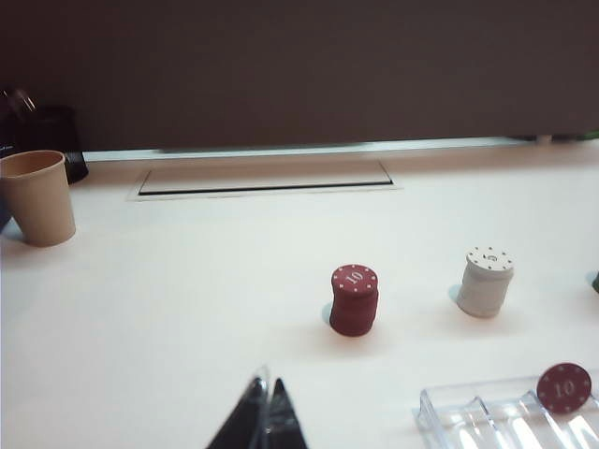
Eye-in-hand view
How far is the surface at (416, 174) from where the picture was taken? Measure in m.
approx. 0.669 m
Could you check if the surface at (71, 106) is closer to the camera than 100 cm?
yep
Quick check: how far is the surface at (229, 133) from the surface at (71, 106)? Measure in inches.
approx. 9.4 in
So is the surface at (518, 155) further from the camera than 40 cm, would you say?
yep
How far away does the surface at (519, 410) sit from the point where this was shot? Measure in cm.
approx. 30.8 cm
